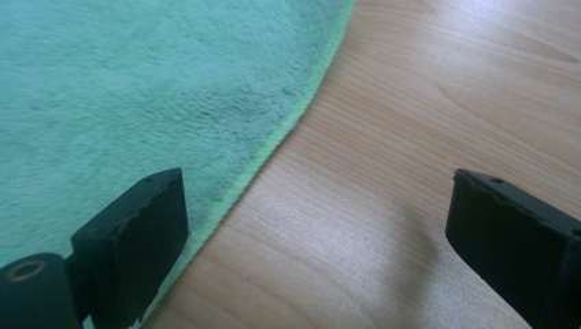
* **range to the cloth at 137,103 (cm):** 10.8
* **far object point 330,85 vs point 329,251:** point 330,85
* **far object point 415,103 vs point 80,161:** point 415,103
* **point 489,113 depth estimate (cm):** 13.0
